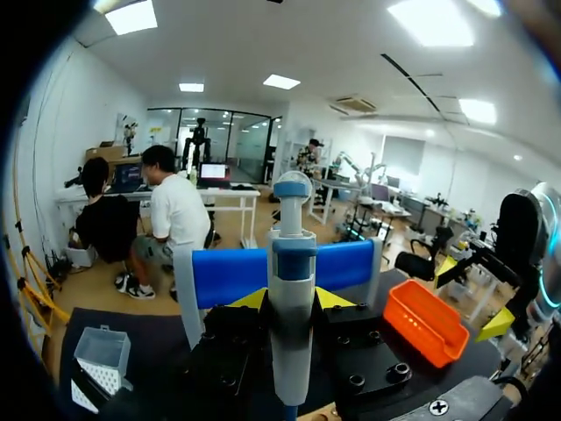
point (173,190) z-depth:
36.7 in
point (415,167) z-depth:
176.7 in
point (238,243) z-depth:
91.3 in
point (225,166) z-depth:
73.2 in
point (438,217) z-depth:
112.8 in
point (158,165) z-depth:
36.5 in
